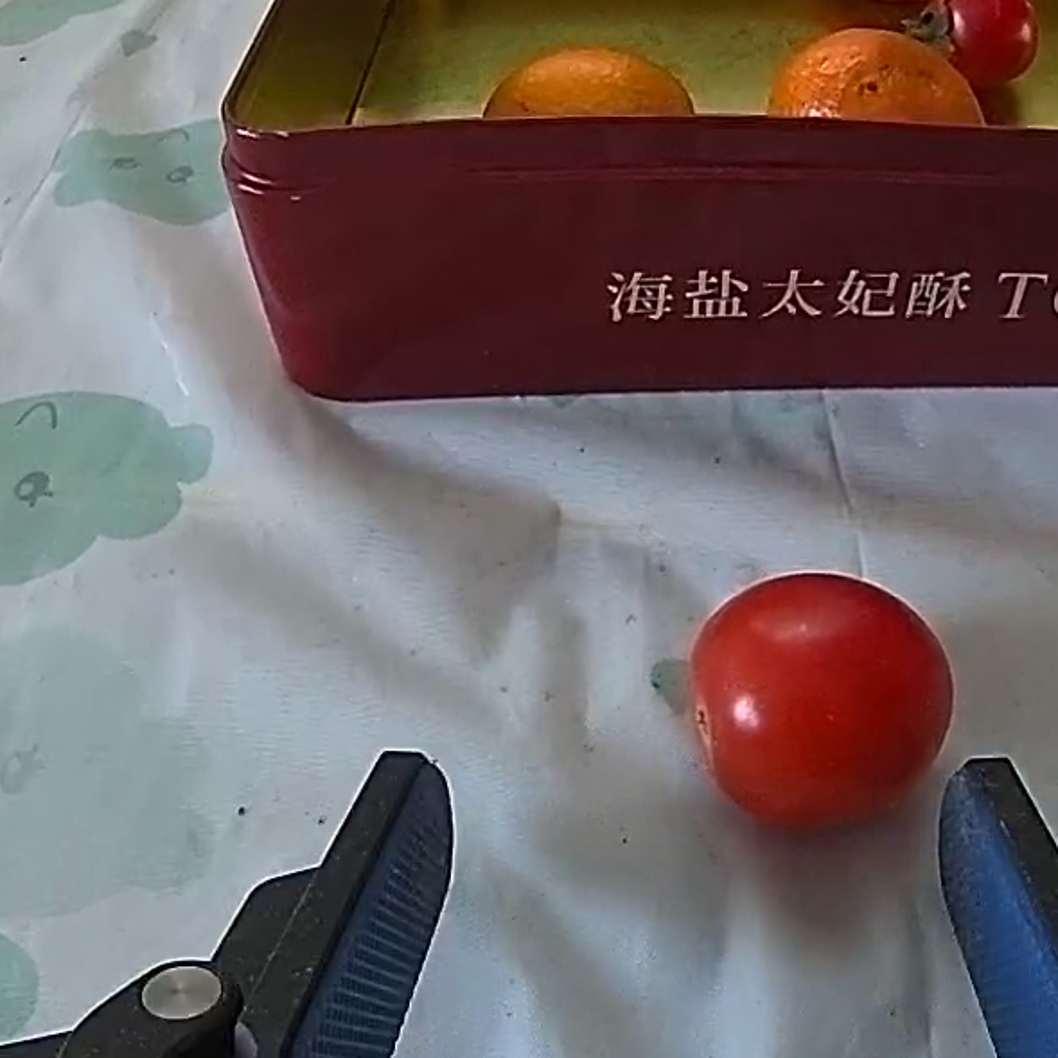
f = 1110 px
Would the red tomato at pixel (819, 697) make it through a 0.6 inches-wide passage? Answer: no
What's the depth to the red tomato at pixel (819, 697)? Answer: 121 millimetres
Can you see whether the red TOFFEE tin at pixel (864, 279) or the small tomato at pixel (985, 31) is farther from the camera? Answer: the small tomato
